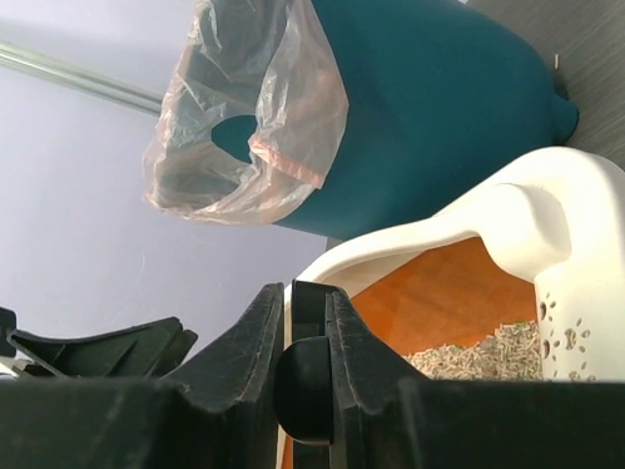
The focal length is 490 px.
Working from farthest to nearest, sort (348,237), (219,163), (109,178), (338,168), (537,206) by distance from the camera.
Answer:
(109,178)
(348,237)
(338,168)
(219,163)
(537,206)

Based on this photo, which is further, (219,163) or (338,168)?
(338,168)

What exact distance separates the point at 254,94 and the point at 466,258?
0.153 meters

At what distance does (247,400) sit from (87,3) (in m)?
0.832

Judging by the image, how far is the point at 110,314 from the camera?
780mm

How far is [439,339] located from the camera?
41.3 cm

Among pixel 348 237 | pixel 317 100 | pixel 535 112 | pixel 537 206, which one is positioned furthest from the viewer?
pixel 348 237

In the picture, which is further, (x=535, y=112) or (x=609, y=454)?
(x=535, y=112)

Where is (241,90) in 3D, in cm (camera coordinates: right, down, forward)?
(-4.0, -7.9, 27.4)

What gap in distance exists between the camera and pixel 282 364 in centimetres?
10.3

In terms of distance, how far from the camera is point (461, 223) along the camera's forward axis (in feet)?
0.784

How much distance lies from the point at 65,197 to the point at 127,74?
241 mm

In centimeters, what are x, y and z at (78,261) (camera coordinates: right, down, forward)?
(-37.8, 4.4, 78.9)

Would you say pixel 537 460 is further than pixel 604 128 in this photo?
No

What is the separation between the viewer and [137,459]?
35mm

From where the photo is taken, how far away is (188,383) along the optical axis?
0.255 feet

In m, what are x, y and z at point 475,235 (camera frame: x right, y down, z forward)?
(0.077, 0.000, 0.231)

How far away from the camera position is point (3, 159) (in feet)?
2.621

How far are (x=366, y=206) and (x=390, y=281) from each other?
0.056 m

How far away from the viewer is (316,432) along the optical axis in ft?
0.322

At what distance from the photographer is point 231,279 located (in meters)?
0.869

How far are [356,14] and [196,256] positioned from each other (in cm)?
63.2

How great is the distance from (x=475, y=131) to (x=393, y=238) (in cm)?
11.4
